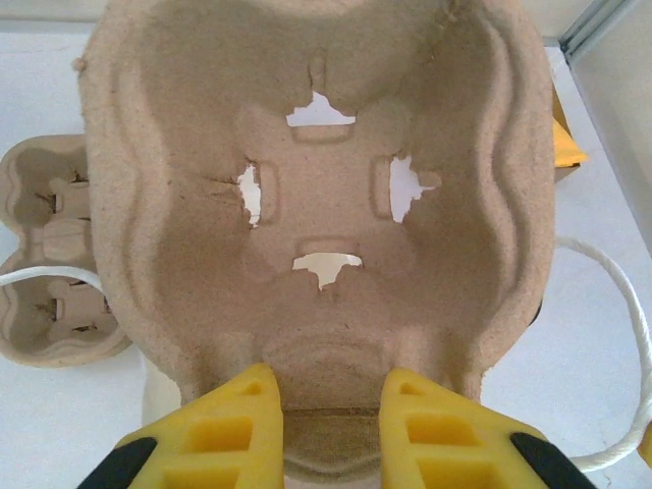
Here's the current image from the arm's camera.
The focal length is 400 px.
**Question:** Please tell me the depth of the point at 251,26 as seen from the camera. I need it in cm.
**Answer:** I'd estimate 9.6 cm.

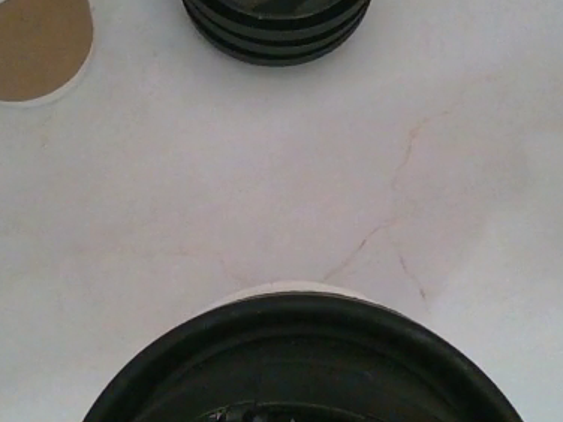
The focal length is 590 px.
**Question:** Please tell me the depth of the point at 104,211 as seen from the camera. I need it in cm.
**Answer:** I'd estimate 25.9 cm.

